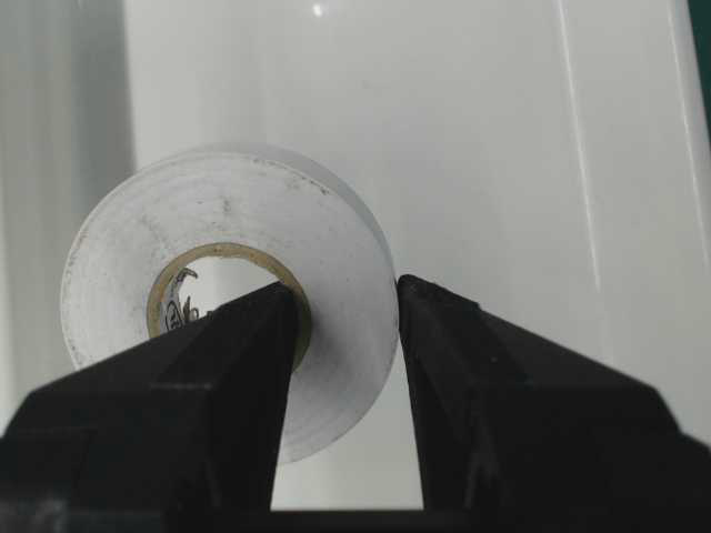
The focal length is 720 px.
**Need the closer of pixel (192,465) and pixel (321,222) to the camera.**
pixel (192,465)

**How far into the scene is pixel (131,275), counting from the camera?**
15.5 centimeters

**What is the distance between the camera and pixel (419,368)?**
13.5 centimeters

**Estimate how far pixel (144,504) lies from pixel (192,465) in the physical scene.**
0.7 centimeters

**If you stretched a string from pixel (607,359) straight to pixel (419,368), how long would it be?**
15.1 centimeters

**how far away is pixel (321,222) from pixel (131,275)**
4.2 centimeters

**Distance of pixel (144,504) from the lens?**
7.8 centimeters

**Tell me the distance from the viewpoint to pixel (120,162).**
23.1 centimeters

